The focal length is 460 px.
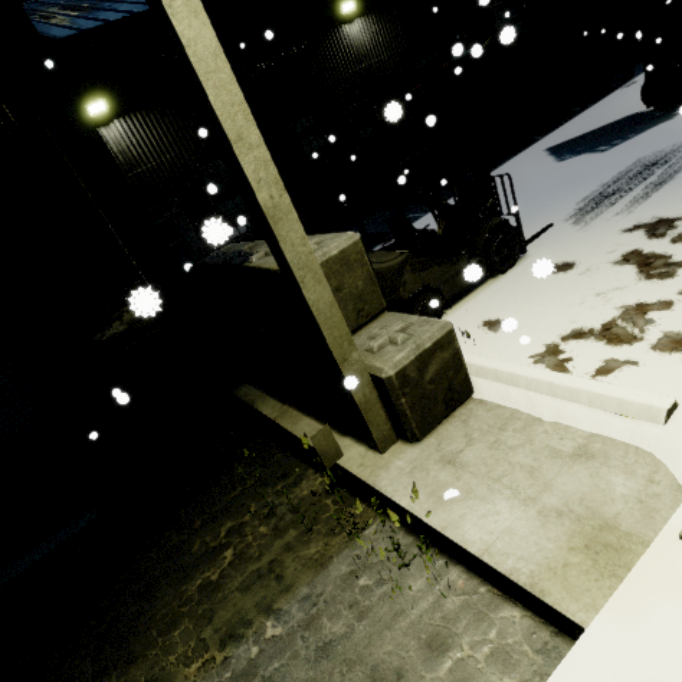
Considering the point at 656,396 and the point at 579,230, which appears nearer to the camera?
the point at 656,396

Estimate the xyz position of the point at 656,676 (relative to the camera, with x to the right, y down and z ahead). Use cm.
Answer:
(155, 165, 210)

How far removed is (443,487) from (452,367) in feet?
4.21

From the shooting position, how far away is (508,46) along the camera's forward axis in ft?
47.4

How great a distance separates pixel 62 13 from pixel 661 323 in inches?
473

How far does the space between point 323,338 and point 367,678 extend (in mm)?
2769

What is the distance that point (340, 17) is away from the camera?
55.6ft

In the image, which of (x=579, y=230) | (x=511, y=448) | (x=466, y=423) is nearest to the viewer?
(x=511, y=448)

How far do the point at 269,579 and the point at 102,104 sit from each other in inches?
540

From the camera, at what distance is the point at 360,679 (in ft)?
10.5

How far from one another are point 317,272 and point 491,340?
266 cm

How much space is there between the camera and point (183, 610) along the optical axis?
4.64m

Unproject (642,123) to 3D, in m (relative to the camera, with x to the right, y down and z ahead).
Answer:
(6.94, -4.94, 11.22)

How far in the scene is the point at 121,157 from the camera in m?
13.8

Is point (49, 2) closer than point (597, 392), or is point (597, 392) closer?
point (597, 392)

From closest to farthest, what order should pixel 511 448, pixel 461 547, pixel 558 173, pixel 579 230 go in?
1. pixel 461 547
2. pixel 511 448
3. pixel 579 230
4. pixel 558 173

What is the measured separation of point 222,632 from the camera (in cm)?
416

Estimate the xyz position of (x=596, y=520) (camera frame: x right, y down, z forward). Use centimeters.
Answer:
(185, 131, 323)

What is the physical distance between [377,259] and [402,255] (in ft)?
1.20

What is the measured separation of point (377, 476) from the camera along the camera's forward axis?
4.54m

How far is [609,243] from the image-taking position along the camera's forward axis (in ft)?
21.8

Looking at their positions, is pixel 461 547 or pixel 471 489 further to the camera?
pixel 471 489

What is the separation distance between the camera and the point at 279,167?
16434 mm
